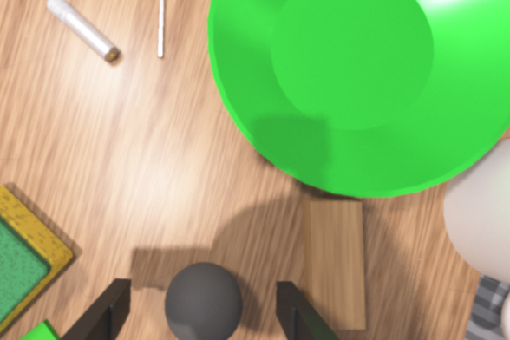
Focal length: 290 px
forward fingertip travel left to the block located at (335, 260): 0.009m
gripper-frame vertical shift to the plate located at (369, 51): up by 0.129m
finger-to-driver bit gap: 0.153m
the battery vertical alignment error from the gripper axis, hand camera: up by 0.140m
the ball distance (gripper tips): 0.013m
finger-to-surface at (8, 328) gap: 0.120m
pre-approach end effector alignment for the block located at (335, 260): right by 0.069m; up by 0.014m
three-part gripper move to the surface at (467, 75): right by 0.144m; up by 0.114m; forward by 0.012m
